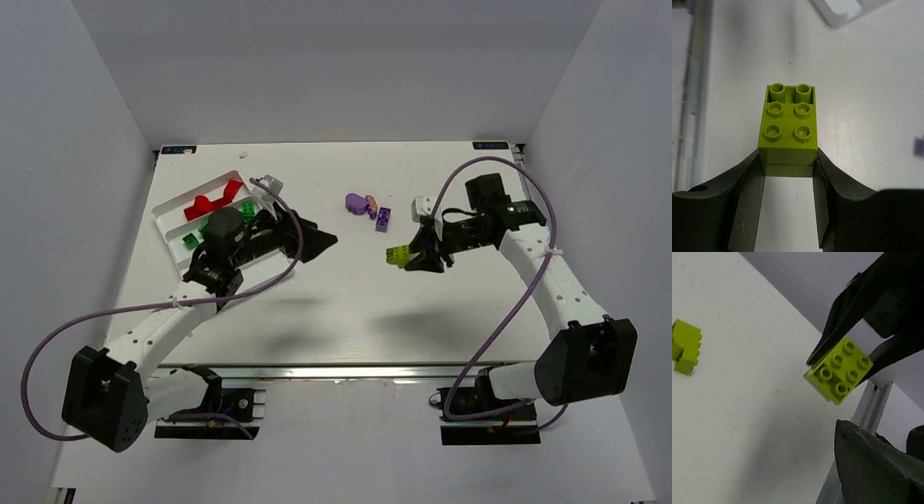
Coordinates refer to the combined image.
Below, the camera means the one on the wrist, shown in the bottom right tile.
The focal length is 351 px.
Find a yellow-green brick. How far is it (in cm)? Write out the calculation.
Position in the image: (839, 368)
Opposite edges: (824, 356), (855, 386)
Span in the image = sqrt((855 - 824)^2 + (386 - 356)^2) = 43 px
Physical span ≈ 3.4 cm
Depth = focal length * physical span / span in the image = 351 * 3.4 / 43 = 27.8 cm
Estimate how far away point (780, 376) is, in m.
0.595
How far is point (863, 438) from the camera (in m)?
0.116
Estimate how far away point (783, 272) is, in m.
0.769
